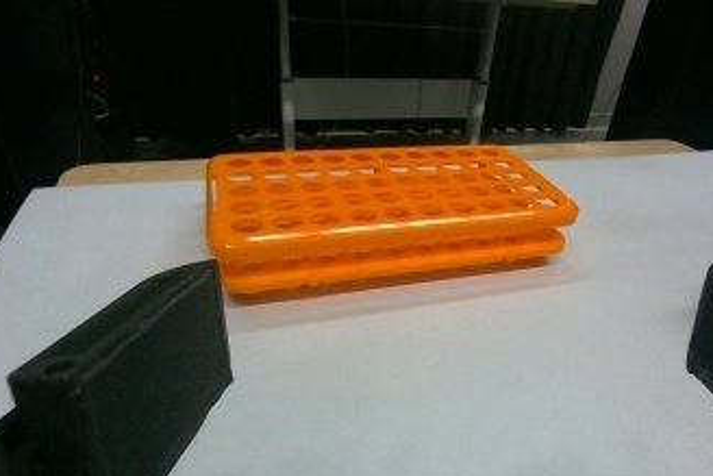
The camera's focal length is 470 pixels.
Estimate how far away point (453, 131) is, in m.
2.435
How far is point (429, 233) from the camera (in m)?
0.298
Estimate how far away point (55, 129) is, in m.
1.207
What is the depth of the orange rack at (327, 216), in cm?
30.7
